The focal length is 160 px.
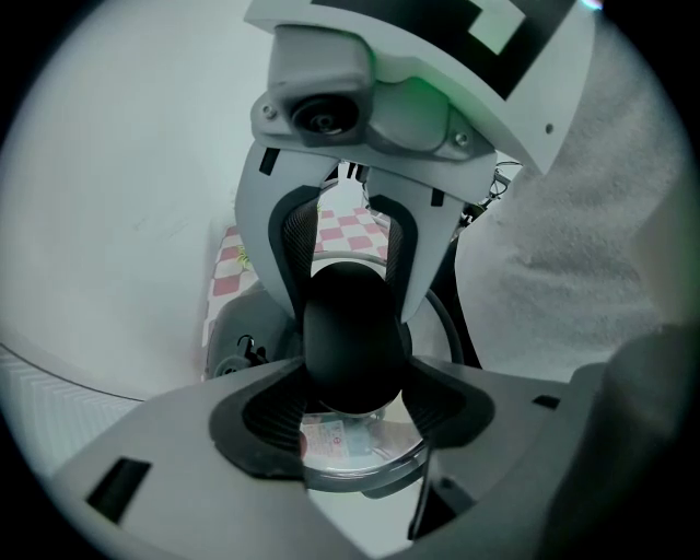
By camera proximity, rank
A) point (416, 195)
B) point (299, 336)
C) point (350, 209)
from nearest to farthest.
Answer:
point (416, 195)
point (299, 336)
point (350, 209)

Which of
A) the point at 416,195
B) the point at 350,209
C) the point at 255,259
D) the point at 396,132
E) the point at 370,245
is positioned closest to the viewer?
the point at 396,132

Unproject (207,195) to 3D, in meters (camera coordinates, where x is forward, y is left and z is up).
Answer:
(0.427, 0.498, 0.284)

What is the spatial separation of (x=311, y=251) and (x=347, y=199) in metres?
0.723

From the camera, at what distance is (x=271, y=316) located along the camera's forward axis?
128mm

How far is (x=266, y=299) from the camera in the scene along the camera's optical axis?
13.3 cm

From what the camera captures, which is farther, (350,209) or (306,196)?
(350,209)

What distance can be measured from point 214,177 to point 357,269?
2.155 feet

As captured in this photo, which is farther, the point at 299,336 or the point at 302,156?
the point at 299,336

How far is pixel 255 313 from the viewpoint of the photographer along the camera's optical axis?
12.8cm

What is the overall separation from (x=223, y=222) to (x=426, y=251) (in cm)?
73.4

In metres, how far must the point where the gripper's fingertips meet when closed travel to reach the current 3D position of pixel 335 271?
0.060

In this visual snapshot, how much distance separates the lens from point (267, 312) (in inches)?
5.08

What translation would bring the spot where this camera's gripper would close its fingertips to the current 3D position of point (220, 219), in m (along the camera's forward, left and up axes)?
(0.409, 0.512, 0.277)

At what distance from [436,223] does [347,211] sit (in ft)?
2.163

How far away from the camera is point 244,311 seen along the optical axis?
0.123 m

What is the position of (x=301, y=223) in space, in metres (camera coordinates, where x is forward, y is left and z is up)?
(0.106, 0.034, 0.036)

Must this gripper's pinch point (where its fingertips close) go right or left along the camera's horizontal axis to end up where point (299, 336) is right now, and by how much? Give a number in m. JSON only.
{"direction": "left", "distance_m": 0.049}

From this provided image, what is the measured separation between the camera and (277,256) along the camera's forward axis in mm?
96

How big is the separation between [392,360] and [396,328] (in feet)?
0.062

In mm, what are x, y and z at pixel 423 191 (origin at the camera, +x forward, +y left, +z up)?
(75, -37, 44)

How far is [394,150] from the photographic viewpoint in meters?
0.062

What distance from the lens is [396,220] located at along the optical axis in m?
0.090

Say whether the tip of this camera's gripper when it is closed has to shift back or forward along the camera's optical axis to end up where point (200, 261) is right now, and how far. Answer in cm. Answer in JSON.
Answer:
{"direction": "forward", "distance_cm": 39.3}

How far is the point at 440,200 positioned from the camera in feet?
0.258

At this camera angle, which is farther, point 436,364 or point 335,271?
point 335,271

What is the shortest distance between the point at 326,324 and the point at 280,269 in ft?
0.147
